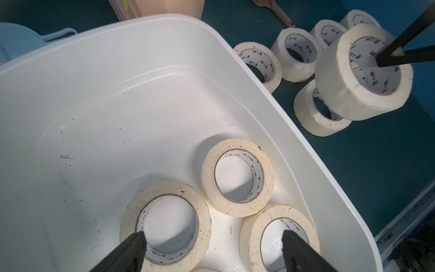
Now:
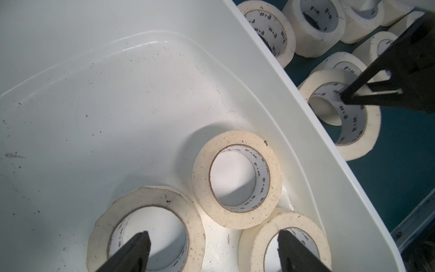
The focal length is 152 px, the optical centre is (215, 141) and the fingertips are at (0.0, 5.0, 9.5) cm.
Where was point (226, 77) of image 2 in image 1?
[227, 98]
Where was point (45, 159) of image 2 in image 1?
[89, 160]
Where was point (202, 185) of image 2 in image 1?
[208, 180]
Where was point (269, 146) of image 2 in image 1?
[262, 150]
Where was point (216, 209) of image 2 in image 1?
[220, 199]
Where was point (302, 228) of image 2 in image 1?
[293, 219]
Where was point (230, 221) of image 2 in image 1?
[232, 210]
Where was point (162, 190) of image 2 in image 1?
[178, 182]
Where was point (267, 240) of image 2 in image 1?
[262, 227]
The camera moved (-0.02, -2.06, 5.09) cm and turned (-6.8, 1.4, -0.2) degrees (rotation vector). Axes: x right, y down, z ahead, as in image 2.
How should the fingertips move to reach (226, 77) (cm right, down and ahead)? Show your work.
Match in image 1: (227, 98)
Lens distortion: small
Without the rotation = (227, 98) rotated by (6.8, -1.4, 0.2) degrees = (224, 78)
Parallax in x = 224 - 226 = -2 px, too small to triangulate
Estimated depth ≈ 21.6 cm
Right of the camera ≈ 1.5 cm
Down from the camera ≈ -8.6 cm
Offset = (right, down, depth) - fingertips = (1.5, -8.6, 21.6) - (0.0, 5.0, 9.5) = (1.5, -13.6, 12.1) cm
Between the fingers? no
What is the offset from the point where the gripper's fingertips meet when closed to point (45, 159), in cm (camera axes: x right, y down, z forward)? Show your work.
Match in image 1: (89, 160)
Lens distortion: small
Without the rotation = (89, 160) rotated by (6.8, -1.4, 0.2) degrees = (84, 142)
Parallax in x = 84 - 45 = 39 px
Pixels from centre = 84 - 215 = -131 px
Depth = (focal length * move right - pixels from centre * move ahead) / parallax = (152 * (-0.02) - (-131) * 5.09) / 39 = (-3.04 - (-666.79)) / 39 = 663.75 / 39 = 17.0 cm
Right of the camera ≈ -19.0 cm
Down from the camera ≈ 1.8 cm
Offset = (right, down, depth) - fingertips = (-19.0, 1.8, 17.0) - (0.0, 5.0, 9.5) = (-19.0, -3.2, 7.5) cm
Between the fingers? no
